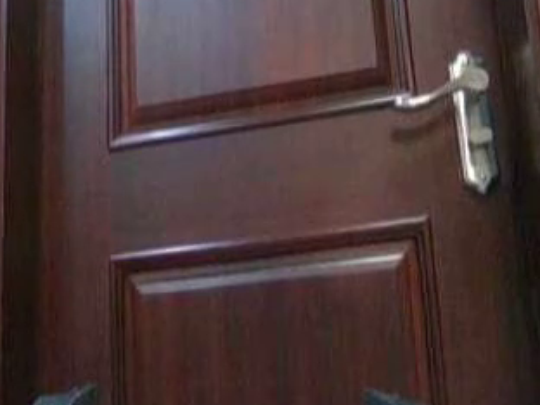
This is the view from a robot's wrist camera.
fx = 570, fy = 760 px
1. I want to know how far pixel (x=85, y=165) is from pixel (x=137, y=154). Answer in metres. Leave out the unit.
0.084
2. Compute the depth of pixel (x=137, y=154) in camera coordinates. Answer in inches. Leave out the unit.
32.9
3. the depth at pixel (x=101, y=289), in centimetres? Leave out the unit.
80.3
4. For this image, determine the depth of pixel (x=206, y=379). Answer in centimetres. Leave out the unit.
77.1
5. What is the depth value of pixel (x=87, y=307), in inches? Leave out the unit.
31.5
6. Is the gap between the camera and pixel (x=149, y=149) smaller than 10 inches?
nope
